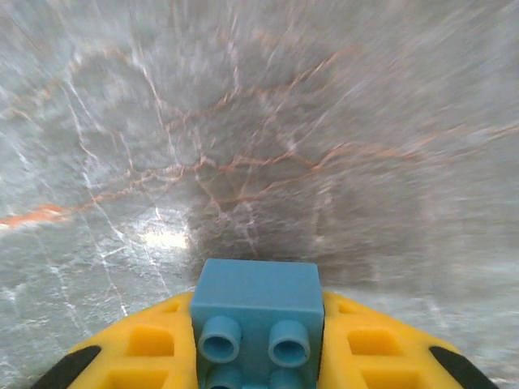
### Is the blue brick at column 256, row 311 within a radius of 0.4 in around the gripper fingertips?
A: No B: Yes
A: No

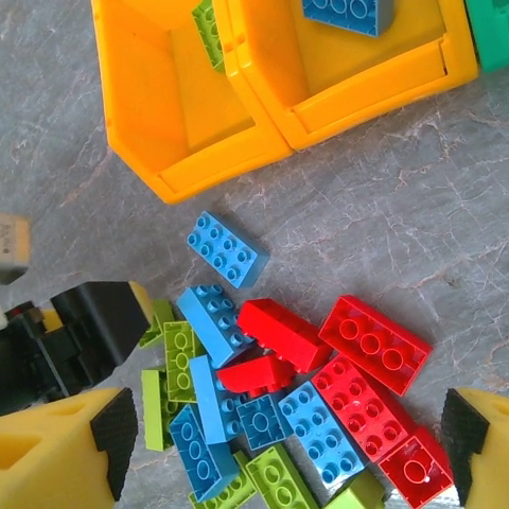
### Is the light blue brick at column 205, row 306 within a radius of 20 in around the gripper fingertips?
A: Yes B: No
A: Yes

